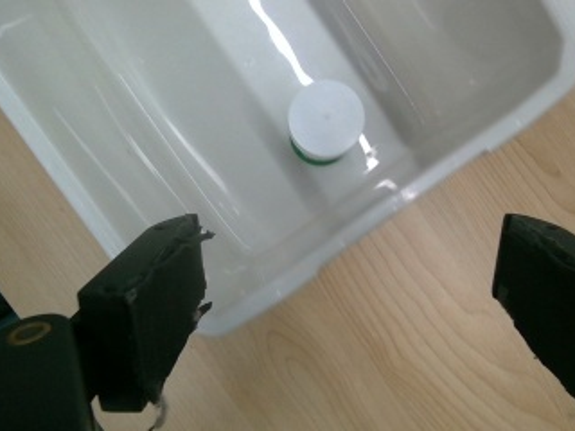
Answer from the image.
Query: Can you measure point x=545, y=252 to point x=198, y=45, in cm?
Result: approx. 24.6 cm
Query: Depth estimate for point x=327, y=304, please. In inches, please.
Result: approx. 10.2 in
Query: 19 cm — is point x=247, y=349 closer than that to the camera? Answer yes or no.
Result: no
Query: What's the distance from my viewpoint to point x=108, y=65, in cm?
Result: approx. 26.1 cm
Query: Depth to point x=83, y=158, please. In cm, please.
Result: approx. 15.8 cm
